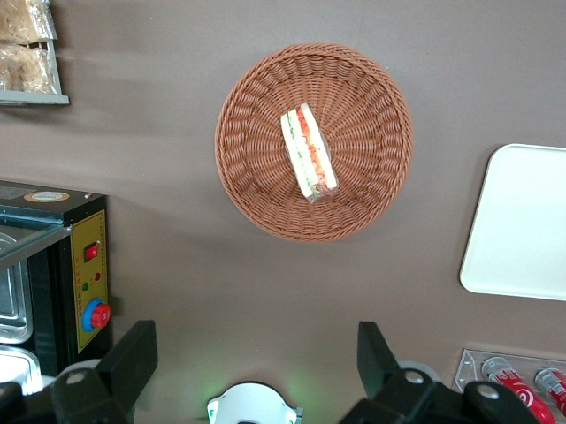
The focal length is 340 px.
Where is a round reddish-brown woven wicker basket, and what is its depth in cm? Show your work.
Pixel: (257, 89)
Edges: (313, 43), (313, 241)
Span in the image = 241 − 43 = 198 px
Actual span ≈ 28.9 cm
Depth = focal length × actual span ÷ span in the image = 340 × 28.9 ÷ 198 = 49.6 cm
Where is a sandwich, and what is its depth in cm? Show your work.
Pixel: (308, 151)
Edges: (290, 158), (326, 146)
Span in the image = √((326 − 290)² + (158 − 146)²) = 38 px
Actual span ≈ 5.3 cm
Depth = focal length × actual span ÷ span in the image = 340 × 5.3 ÷ 38 = 47.4 cm
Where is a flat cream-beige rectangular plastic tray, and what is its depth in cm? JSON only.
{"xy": [531, 221], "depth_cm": 58.0}
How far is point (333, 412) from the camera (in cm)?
72.1
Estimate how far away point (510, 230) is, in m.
0.59
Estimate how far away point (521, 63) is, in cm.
51.2
